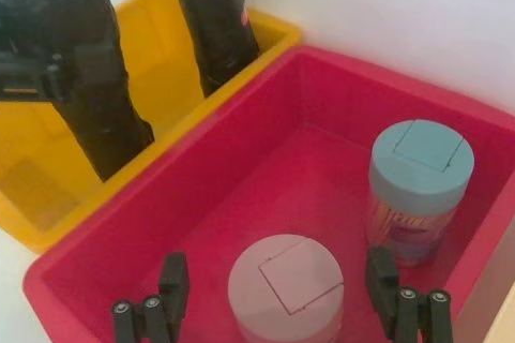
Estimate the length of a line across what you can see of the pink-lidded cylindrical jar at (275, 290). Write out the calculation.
Actual size ≈ 4.9 cm
Opposite edges: (227, 290), (343, 290)
Apparent size = 343 − 227 = 116 px
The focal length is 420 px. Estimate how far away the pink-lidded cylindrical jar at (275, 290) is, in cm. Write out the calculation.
Distance from the camera = focal length × actual size / apparent size = 420 × 4.9 / 116 = 17.7 cm
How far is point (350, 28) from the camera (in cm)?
29.9
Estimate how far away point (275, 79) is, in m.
0.300
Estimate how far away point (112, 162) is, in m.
0.286
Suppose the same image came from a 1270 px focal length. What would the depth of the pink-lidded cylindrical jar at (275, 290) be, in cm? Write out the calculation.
Distance from the camera = focal length × actual size / apparent size = 1270 × 4.9 / 116 = 53.6 cm
